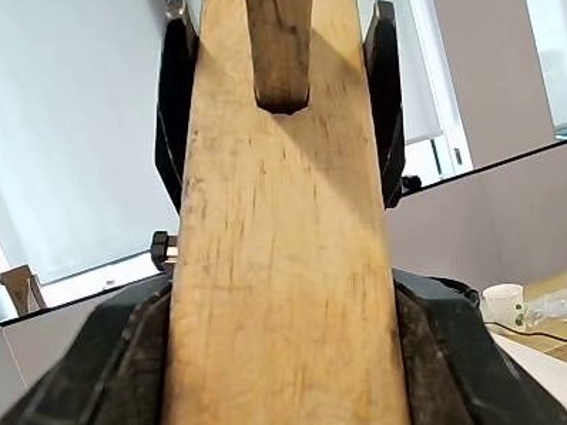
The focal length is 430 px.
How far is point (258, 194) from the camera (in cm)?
8.5
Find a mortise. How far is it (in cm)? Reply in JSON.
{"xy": [281, 40], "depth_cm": 8.0}
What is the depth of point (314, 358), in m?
0.072
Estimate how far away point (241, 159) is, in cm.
8.8
